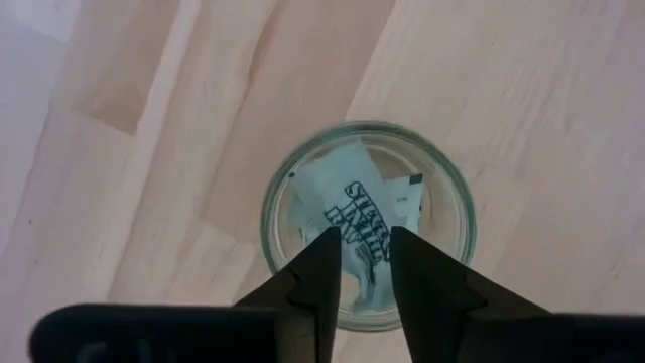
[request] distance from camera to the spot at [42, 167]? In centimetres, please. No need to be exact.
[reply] It's about 16 cm away.
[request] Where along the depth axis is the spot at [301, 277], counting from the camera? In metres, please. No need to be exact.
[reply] Estimated at 0.07 m.
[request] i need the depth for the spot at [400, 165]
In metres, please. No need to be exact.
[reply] The camera is 0.15 m from the spot at [400, 165].
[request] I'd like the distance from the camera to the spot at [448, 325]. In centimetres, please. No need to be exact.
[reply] Somewhere near 6 cm.
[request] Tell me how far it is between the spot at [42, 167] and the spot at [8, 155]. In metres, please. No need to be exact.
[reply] ~0.02 m
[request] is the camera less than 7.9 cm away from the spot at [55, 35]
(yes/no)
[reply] no
